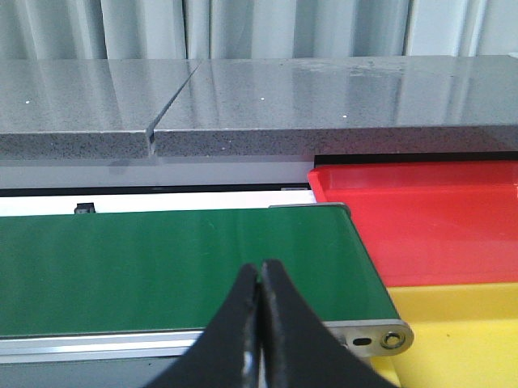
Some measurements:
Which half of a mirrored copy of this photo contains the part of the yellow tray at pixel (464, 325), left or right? Left
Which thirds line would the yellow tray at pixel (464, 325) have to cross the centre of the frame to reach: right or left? Left
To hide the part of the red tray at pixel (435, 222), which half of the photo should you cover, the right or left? Right
